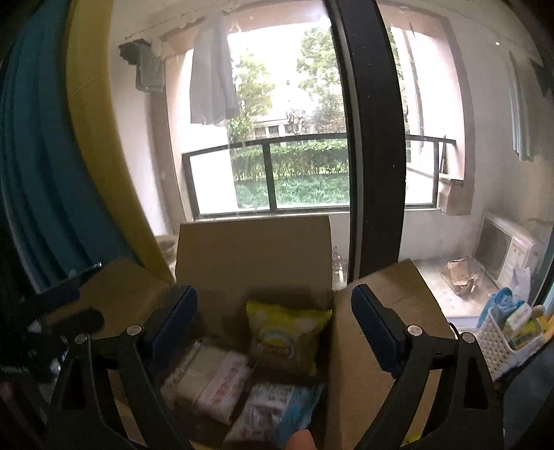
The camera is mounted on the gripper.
Distance of the point at column 215, row 141 from camera < 100 centimetres? Return a boolean. -> False
Depth reading at the point at column 367, row 200? (Unit: centimeters) Digits only. -> 26.9
I'd like the distance from the camera to the point at column 431, row 193. (Unit: centimeters) Digits only. -> 156.4
Camera distance of the point at column 162, row 87? (Unit: centimeters) Digits only. -> 119.4
At what distance from the camera does the point at column 307, row 295 appear? (Unit: centimeters) Digits only. -> 30.1
What is the depth value of the point at column 167, row 377? (Unit: centimeters) Digits only. -> 24.6
